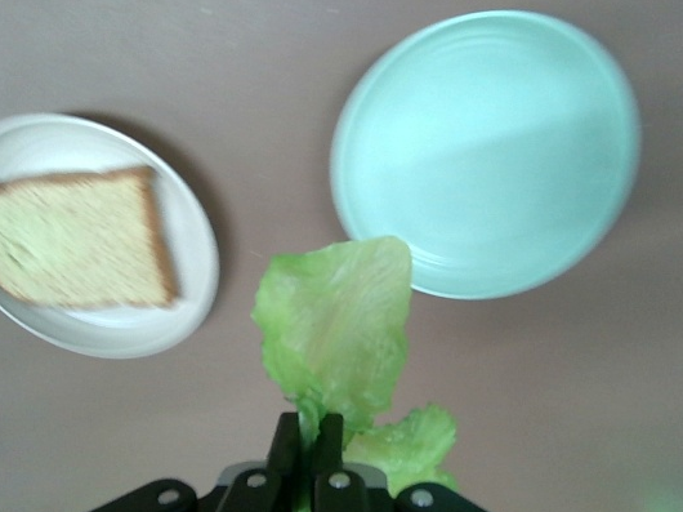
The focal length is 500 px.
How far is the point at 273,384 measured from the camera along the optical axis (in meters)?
0.46

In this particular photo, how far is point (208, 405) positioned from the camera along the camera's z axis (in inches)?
18.88

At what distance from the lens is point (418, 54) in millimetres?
317

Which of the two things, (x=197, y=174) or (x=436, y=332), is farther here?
(x=436, y=332)

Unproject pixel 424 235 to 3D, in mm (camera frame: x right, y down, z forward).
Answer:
(63, -16, 380)

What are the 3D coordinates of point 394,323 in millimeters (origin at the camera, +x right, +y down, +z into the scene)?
(18, 22, 164)

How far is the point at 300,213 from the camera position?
0.39 metres

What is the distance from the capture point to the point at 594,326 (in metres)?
0.42

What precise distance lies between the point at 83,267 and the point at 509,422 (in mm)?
400

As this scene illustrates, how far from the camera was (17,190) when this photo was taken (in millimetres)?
362

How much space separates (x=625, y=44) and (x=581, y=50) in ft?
0.13

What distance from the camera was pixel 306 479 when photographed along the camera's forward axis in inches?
5.41

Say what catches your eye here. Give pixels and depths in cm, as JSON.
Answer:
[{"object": "ruffled lettuce leaf", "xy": [331, 328], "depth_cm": 16.1}]

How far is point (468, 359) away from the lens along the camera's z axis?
1.443 ft

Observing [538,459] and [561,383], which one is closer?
[561,383]

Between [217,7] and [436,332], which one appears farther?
[436,332]

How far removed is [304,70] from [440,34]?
0.300 ft

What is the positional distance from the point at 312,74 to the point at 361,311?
0.744 ft
